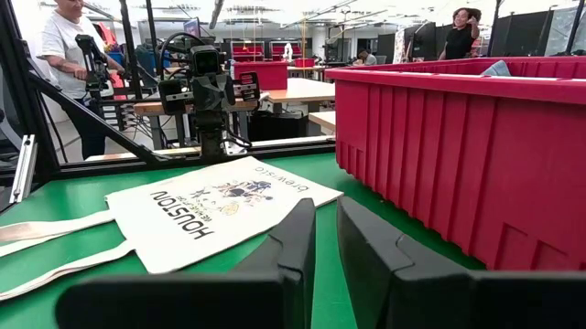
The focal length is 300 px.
Question: Which lies at a shorter distance from the camera: the surface at (116, 105) or the surface at (567, 132)?
(A) the surface at (567, 132) (B) the surface at (116, 105)
Answer: A

Question: Please report the distance between the lens and the surface at (306, 254).
(A) 3 in (B) 2 in (C) 1 in
Answer: A

Question: Identify whichever of the surface at (271, 158) and the surface at (515, 104) lies farther from the camera.
(A) the surface at (271, 158) (B) the surface at (515, 104)
Answer: A

Question: How far would I have to move to get from the surface at (311, 111) to the surface at (116, 105) in a straight line?
(A) 34 in (B) 59 in (C) 103 in (D) 180 in
Answer: B

Question: how far apart the surface at (515, 104) and the surface at (92, 144)
(A) 118 in (B) 68 in
Answer: A

Question: If I'm looking through this camera, how far away is the surface at (311, 111)?
(A) 38 in (B) 146 in (C) 60 in (D) 93 in
Answer: D

